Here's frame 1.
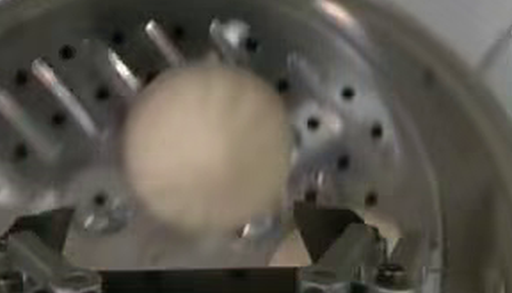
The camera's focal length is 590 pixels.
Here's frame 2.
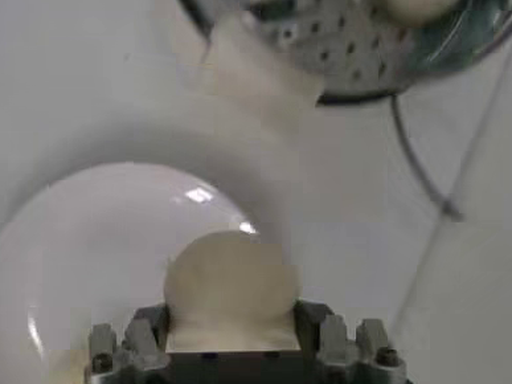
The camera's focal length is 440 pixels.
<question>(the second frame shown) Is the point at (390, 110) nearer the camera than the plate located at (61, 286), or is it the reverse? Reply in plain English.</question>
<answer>Should be the plate located at (61, 286).</answer>
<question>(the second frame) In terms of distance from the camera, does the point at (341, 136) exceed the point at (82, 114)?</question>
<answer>yes</answer>
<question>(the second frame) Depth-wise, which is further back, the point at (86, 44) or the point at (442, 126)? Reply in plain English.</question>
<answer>The point at (442, 126) is more distant.</answer>
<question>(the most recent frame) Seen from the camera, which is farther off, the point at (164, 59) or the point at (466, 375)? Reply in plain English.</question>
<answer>That's the point at (466, 375).</answer>
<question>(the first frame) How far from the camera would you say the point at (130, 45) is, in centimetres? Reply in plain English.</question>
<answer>Depth: 26.2 cm.</answer>
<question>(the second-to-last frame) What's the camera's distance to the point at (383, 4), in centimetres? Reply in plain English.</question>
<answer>Somewhere near 21.4 cm.</answer>
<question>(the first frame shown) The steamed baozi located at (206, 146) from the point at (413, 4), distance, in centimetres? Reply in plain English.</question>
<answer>Roughly 28.1 cm in a straight line.</answer>
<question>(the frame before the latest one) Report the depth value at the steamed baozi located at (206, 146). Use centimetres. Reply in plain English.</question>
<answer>23.5 cm.</answer>
